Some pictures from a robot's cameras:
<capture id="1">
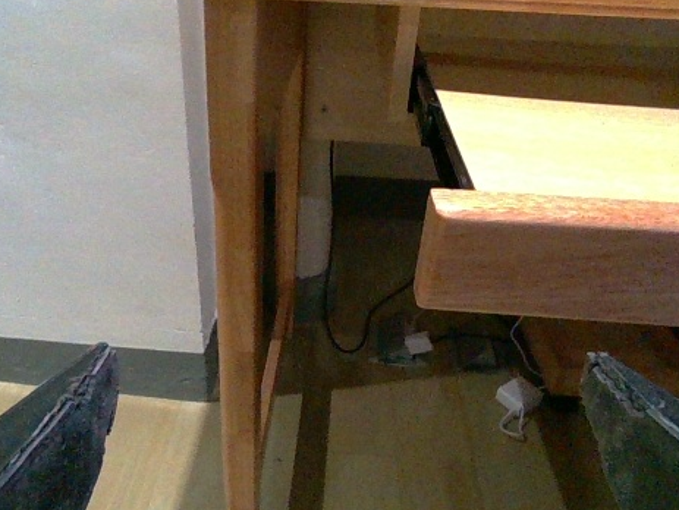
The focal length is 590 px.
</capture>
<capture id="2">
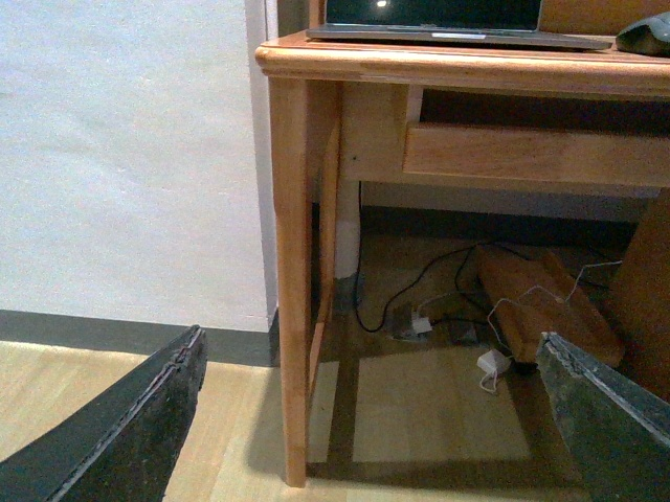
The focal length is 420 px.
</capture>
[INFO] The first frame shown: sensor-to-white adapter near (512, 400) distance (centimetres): 97.5
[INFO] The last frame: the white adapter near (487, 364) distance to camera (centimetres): 94.7
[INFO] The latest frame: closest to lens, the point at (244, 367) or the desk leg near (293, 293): desk leg near (293, 293)
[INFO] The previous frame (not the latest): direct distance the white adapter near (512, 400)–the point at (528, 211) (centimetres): 82.2
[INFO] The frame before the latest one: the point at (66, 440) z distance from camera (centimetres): 7.9
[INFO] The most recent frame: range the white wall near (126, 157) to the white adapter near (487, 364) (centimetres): 85.9
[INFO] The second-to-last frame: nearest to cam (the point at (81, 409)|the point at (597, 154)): point at (81, 409)
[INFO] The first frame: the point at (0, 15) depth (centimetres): 64.9
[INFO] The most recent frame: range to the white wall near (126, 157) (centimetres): 74.0
